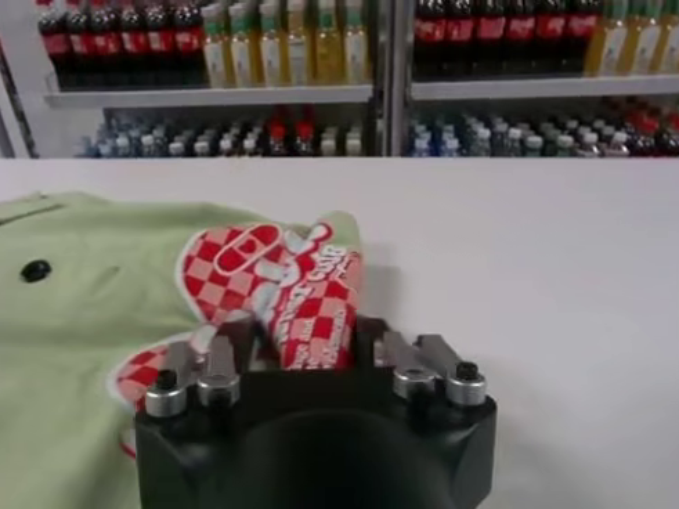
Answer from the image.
> closest to cam between the spot at (x=627, y=169) and the spot at (x=224, y=35)?
spot at (x=627, y=169)
> Compare the depth of the spot at (x=620, y=82) and the spot at (x=614, y=114); which is closer to the camera?
spot at (x=620, y=82)
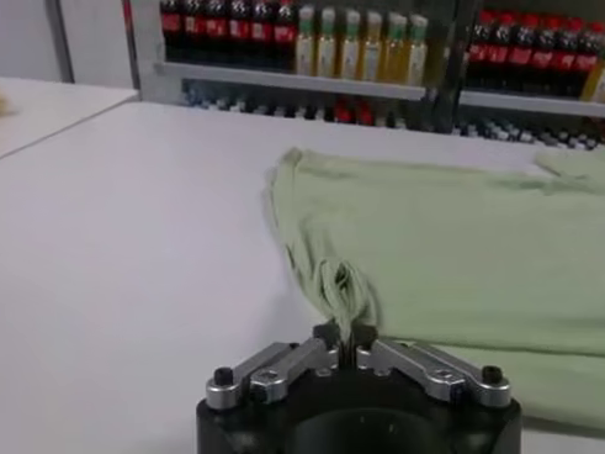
> closest to cam between the spot at (x=545, y=77) and the spot at (x=134, y=144)?
spot at (x=134, y=144)
> Compare the depth of the spot at (x=125, y=367) and the spot at (x=176, y=32); which is closer to the camera?
spot at (x=125, y=367)
